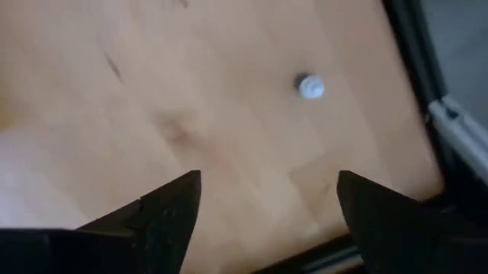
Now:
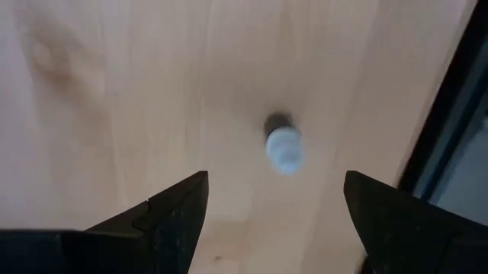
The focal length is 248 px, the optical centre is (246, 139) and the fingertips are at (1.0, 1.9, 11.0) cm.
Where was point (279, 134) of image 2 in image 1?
[304, 81]
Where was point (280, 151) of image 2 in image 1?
[309, 88]
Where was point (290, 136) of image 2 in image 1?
[311, 77]
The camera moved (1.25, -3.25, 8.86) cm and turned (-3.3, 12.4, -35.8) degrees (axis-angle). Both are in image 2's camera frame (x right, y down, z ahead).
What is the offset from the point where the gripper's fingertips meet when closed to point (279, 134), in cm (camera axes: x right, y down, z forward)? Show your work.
Match in image 1: (304, 81)
Lens distortion: small
Corrected for the turn = (304, 81) rotated by (3.3, -12.4, 35.8) degrees = (279, 97)
Shift in y = 97 − 134 = -37 px
Pixels from centre = 97 − 139 = -42 px
Depth = (focal length × move down − pixels from centre × move ahead) ÷ shift = (248 × (-3.25) − (-42) × 8.86) ÷ (-37) = (-806 − (-372.12)) ÷ (-37) = -433.88 ÷ (-37) = 11.7 cm
Right of the camera = (x − centre x) × depth ÷ focal length = (279 − 246) × 11.7 ÷ 248 = 1.6 cm
Down from the camera = (y − centre y) × depth ÷ focal length = (134 − 139) × 11.7 ÷ 248 = -0.2 cm
Offset = (right, down, depth) − fingertips = (1.6, -0.2, 11.7) − (1.0, 1.9, 11.0) = (0.6, -2.1, 0.7) cm
Is that point where the fingertips would close? maybe
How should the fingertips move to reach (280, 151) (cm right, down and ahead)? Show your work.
Match in image 1: (309, 88)
Lens distortion: small
Corrected for the turn = (309, 88) rotated by (3.3, -12.4, 35.8) degrees = (279, 106)
Shift in y = 106 − 151 = -45 px
Pixels from centre = 106 − 139 = -33 px
Depth = (focal length × move down − pixels from centre × move ahead) ÷ shift = (248 × (-3.25) − (-33) × 8.86) ÷ (-45) = (-806 − (-292.38)) ÷ (-45) = -513.62 ÷ (-45) = 11.4 cm
Right of the camera = (x − centre x) × depth ÷ focal length = (280 − 246) × 11.4 ÷ 248 = 1.6 cm
Down from the camera = (y − centre y) × depth ÷ focal length = (151 − 139) × 11.4 ÷ 248 = 0.6 cm
Offset = (right, down, depth) − fingertips = (1.6, 0.6, 11.4) − (1.0, 1.9, 11.0) = (0.6, -1.3, 0.4) cm
Is that point where the fingertips would close? maybe
